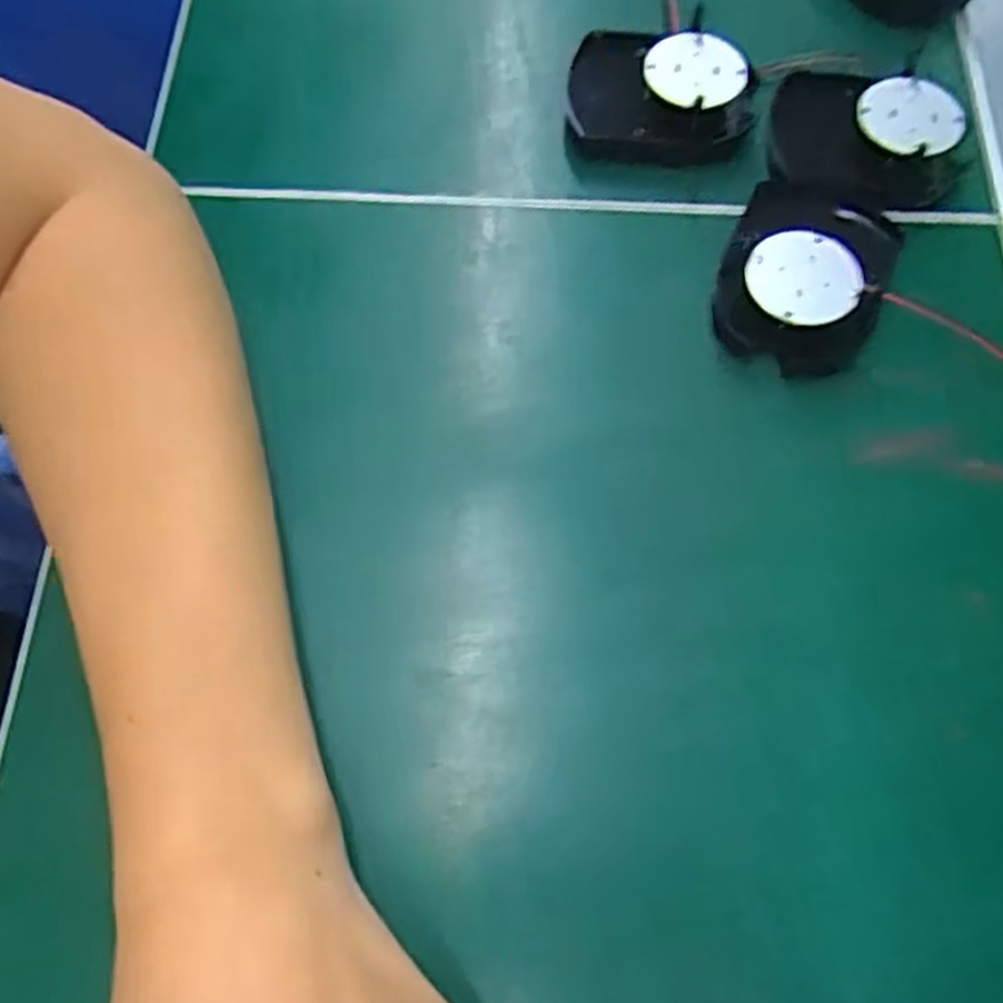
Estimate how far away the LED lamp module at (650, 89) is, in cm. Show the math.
Opposite edges: (565, 93), (755, 93)
Actual size: about 7.7 cm
Size in the image = 755 - 565 = 190 px
Focal length: about 880 px
Depth = focal length * actual size / size in the image = 880 * 7.7 / 190 = 35.7 cm
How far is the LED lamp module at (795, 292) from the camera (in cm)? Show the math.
Opposite edges: (852, 199), (780, 375)
Actual size: about 6.9 cm
Size in the image = sqrt((852 - 780)^2 + (375 - 199)^2) = 190 px
Depth = focal length * actual size / size in the image = 880 * 6.9 / 190 = 32.0 cm
